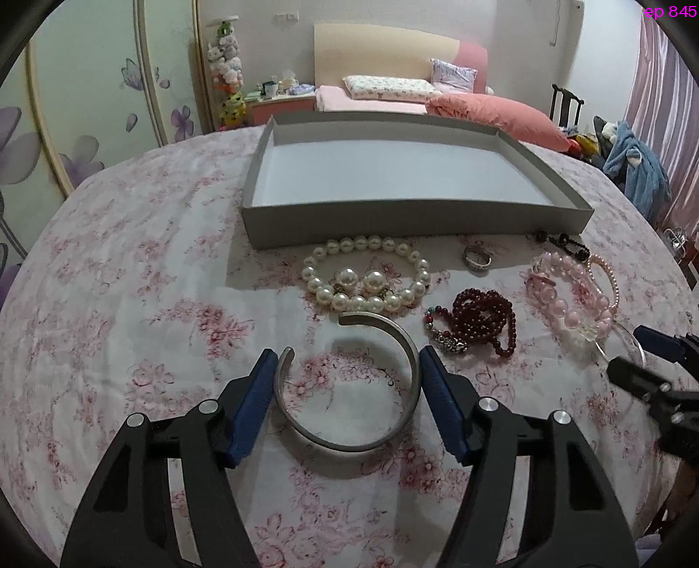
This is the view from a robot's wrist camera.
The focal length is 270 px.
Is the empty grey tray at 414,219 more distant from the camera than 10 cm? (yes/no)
yes

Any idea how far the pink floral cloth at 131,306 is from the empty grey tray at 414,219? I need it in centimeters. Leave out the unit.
20.2

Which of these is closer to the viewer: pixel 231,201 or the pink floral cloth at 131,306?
pink floral cloth at 131,306

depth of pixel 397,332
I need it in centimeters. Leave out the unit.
12.6

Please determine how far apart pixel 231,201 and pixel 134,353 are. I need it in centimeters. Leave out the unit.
14.7

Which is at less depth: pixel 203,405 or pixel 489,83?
pixel 203,405

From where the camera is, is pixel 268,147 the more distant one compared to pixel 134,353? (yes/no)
yes

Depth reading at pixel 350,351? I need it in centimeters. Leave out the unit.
13.1

